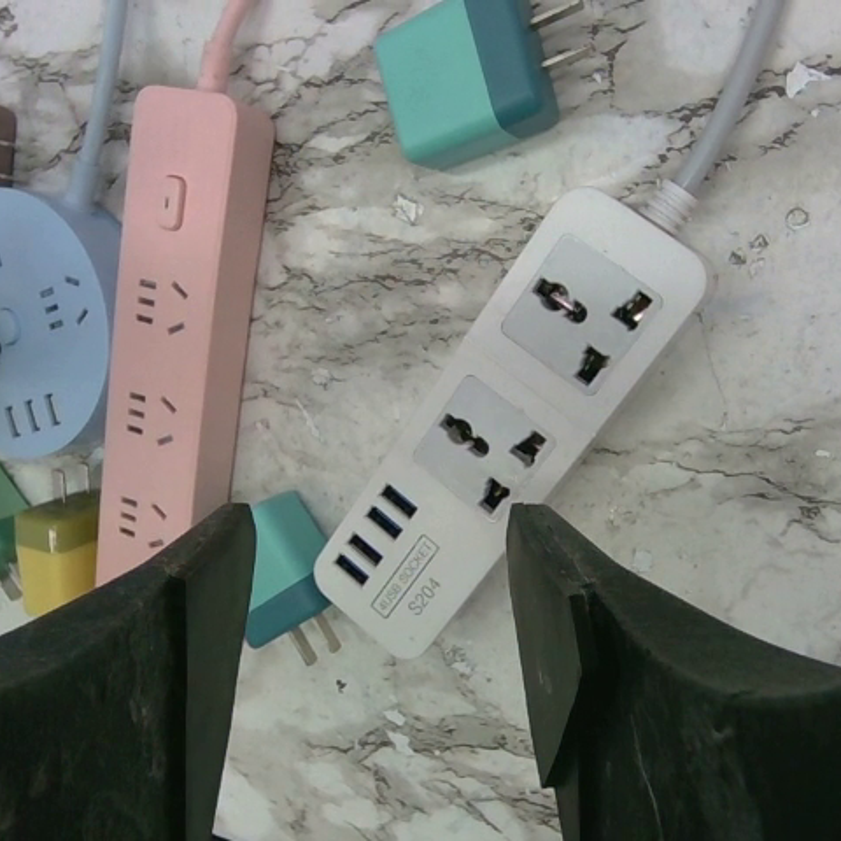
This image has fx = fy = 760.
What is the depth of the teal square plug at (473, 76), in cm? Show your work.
Actual span ≈ 4.8 cm
Edges: (387, 100), (544, 57)
Span in the image = √((544 − 387)² + (100 − 57)²) = 163 px
Distance from the camera = focal length × actual span ÷ span in the image = 760 × 4.8 ÷ 163 = 22.4 cm
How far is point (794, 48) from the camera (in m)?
0.209
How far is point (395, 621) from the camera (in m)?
0.253
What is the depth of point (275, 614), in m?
0.276
